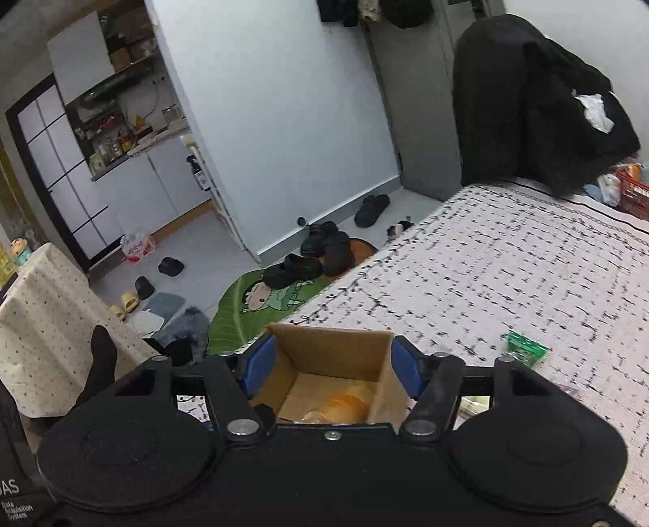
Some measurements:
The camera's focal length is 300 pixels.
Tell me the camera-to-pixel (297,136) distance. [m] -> 1.28 metres
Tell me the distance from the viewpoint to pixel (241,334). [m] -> 1.11 metres
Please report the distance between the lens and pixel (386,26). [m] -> 1.06 metres
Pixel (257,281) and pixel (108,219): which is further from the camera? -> pixel (108,219)
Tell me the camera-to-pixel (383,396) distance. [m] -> 0.22 metres
